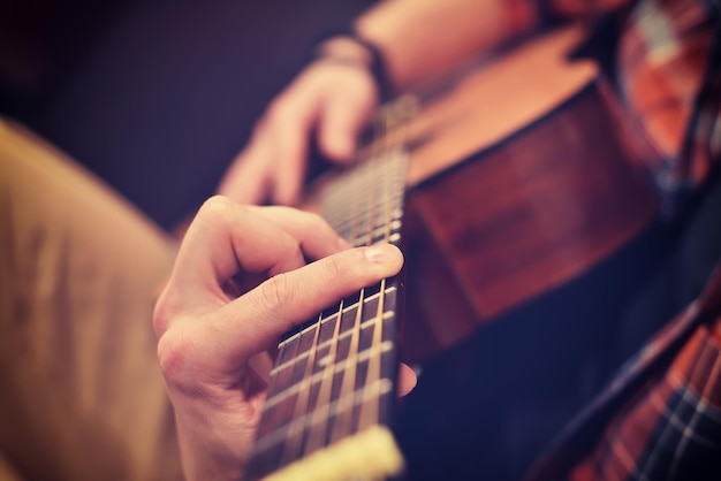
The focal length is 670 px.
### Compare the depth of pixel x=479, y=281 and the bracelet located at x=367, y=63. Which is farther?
bracelet located at x=367, y=63

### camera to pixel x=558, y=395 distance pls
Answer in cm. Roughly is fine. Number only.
40

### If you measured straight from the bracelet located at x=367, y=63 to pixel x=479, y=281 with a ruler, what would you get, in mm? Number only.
248

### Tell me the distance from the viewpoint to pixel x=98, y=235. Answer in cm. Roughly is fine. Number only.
48

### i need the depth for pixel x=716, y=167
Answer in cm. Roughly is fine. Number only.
34

